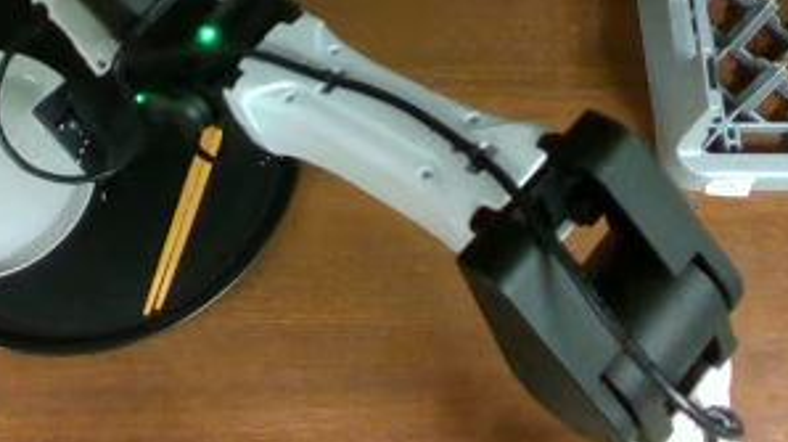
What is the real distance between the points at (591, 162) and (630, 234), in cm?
6.2
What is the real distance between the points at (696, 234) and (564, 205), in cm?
5.5
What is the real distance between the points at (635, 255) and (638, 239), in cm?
0.9
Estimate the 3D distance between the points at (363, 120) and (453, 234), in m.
0.070
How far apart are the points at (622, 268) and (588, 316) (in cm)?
4.3
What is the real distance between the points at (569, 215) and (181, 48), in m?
0.225
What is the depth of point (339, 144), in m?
0.574
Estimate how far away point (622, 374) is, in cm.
49.9
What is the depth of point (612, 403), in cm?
49.4
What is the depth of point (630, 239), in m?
0.532
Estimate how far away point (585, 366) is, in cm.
48.9
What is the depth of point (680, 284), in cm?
51.3
